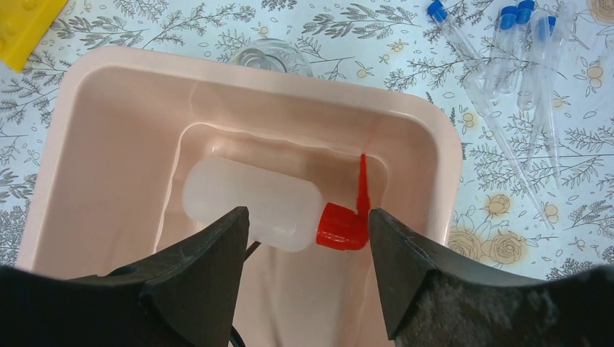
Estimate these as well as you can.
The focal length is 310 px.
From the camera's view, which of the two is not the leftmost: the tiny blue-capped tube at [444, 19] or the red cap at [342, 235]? the tiny blue-capped tube
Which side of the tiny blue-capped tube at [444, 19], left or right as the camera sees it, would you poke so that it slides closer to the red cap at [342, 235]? right
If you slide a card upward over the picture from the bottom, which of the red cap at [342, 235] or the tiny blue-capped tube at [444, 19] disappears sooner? the red cap
